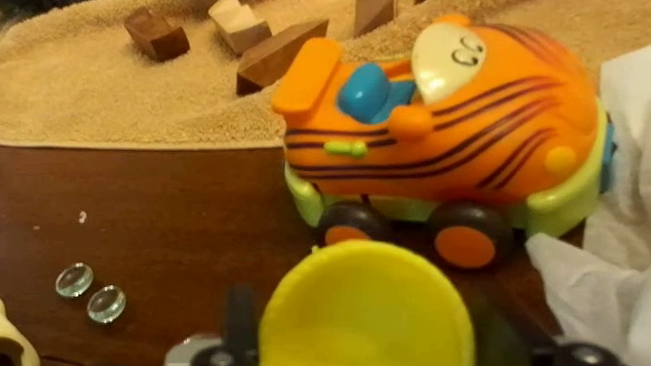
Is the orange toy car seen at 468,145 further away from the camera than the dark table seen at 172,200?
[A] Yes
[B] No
[B]
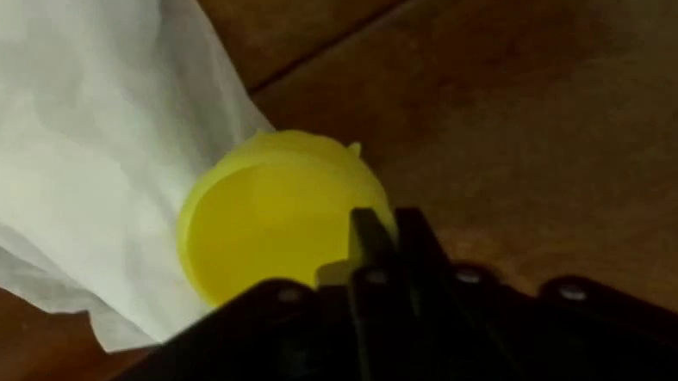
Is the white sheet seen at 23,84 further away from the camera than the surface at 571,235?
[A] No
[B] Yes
[A]
